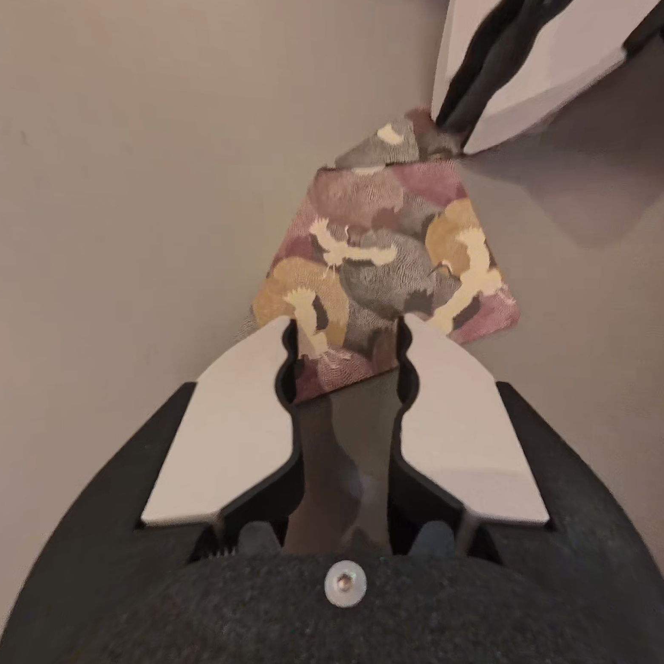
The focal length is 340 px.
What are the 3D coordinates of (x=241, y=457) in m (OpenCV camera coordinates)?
(-0.019, 0.026, 0.072)

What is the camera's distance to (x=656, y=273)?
0.464 ft

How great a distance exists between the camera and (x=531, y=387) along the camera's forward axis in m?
0.139

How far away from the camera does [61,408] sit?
0.153 metres

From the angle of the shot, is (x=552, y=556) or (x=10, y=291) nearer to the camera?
(x=552, y=556)

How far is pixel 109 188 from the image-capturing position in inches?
6.56

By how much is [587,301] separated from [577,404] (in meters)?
0.044

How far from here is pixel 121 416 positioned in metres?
0.150

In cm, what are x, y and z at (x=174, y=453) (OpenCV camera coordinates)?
(-3.3, 2.6, 7.4)

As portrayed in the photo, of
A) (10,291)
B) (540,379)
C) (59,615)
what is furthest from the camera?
(10,291)

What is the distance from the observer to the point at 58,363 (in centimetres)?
15.6

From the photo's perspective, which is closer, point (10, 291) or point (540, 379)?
point (540, 379)

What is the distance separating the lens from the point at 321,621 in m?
0.044

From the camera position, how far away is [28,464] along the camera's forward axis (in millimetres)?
150

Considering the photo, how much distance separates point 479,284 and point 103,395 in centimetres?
16.9

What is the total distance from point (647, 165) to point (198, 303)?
0.687 ft

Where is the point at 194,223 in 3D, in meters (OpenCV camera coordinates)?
(-0.061, -0.048, 0.161)

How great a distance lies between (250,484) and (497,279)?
13.0cm

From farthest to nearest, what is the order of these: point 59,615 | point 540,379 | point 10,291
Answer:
point 10,291 → point 540,379 → point 59,615

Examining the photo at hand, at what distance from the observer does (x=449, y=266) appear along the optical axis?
0.490 ft

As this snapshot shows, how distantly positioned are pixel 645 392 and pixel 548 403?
4.0 centimetres

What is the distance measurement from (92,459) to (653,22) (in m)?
0.245
